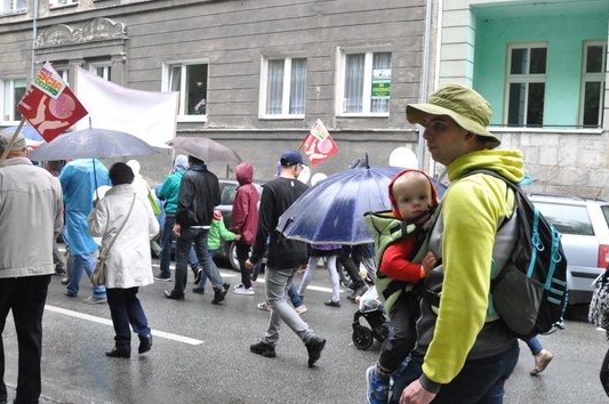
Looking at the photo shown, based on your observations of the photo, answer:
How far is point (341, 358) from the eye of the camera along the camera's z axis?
682cm

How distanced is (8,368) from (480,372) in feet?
15.9

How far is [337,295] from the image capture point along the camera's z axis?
9641 mm

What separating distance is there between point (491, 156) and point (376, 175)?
3137 mm

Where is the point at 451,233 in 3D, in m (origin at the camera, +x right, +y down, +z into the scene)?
(0.47, 0.10, 2.34)

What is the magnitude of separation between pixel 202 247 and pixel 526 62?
1039cm

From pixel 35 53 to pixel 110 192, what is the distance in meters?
20.4

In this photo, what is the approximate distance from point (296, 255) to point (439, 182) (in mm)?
1926

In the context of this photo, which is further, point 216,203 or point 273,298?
point 216,203

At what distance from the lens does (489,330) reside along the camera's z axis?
252cm

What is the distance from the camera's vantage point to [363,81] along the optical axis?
1799 centimetres

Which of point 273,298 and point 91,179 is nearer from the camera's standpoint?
point 273,298

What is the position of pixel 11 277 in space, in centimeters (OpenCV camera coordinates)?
(-193, 51, 503)

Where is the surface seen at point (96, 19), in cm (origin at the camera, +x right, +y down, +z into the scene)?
(-635, -558, 2344)

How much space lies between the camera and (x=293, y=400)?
217 inches

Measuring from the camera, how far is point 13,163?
5202mm

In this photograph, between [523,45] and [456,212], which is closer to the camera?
[456,212]

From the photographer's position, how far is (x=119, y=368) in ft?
20.6

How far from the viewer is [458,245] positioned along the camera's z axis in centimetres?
232

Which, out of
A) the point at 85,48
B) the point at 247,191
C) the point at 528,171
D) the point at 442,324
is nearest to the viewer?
the point at 442,324

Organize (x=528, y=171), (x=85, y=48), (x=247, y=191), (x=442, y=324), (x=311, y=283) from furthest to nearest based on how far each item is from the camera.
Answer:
(x=85, y=48)
(x=528, y=171)
(x=311, y=283)
(x=247, y=191)
(x=442, y=324)

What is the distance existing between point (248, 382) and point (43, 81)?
310 cm

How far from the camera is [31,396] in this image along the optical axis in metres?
5.05
